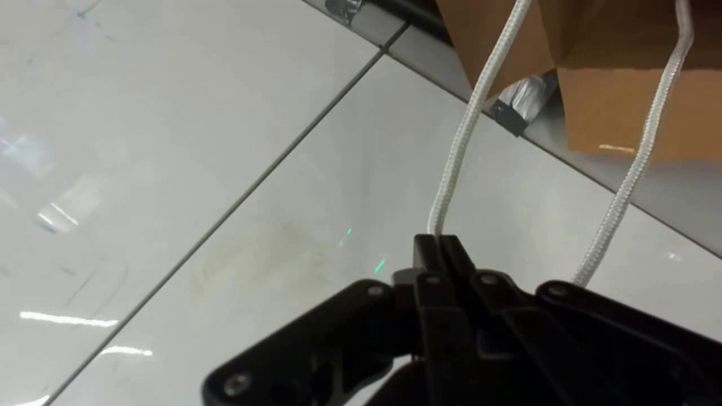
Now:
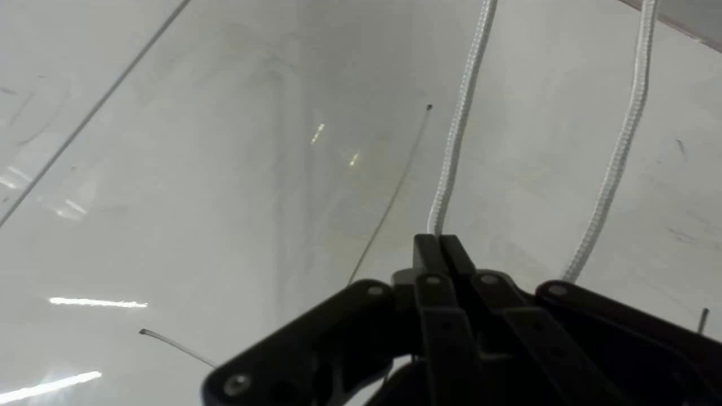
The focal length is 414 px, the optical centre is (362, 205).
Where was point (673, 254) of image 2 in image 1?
out of view
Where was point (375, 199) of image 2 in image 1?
out of view
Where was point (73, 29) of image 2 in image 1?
[134, 212]
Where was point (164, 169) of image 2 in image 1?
[196, 376]
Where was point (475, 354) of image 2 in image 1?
on the gripper
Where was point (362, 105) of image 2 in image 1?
hidden
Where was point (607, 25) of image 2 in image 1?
[650, 250]
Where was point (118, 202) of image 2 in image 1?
out of view
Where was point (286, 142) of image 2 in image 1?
hidden
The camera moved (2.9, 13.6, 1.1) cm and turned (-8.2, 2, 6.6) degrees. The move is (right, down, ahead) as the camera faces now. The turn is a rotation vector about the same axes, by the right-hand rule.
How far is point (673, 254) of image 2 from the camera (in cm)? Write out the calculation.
In image 1: out of view, so can't triangulate
Depth by eye ≈ 36.5 cm
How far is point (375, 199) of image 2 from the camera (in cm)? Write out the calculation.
In image 1: out of view, so can't triangulate
Depth by eye ≈ 34.6 cm
